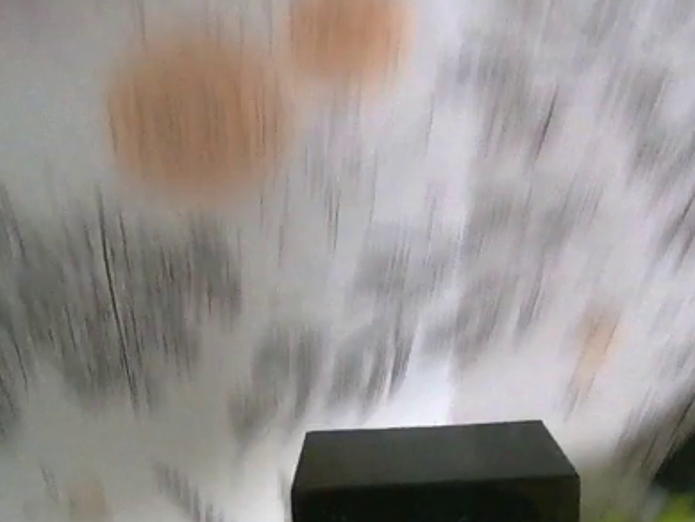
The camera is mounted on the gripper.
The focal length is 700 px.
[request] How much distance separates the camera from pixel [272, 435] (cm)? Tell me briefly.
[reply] I'd say 16.3 centimeters.
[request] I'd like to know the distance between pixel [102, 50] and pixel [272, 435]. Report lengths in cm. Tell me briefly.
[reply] I get 9.7 centimeters.
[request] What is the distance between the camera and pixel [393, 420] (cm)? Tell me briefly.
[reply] That's 16.5 centimeters.
